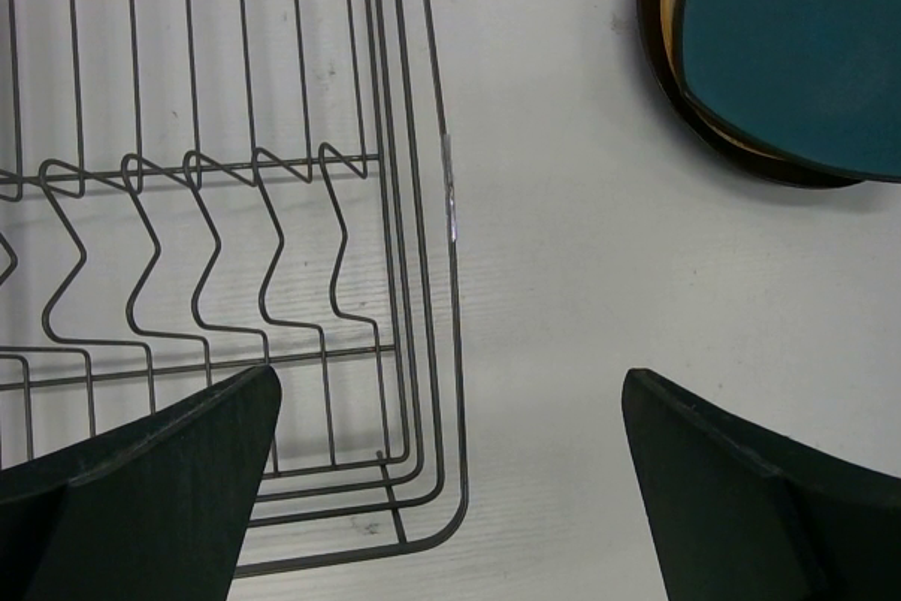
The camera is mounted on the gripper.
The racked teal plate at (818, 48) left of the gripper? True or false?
false
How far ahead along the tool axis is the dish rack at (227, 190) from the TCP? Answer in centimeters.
18.8 cm
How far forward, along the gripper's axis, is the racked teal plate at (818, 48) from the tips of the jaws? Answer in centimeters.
27.3 cm
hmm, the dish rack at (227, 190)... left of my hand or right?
left
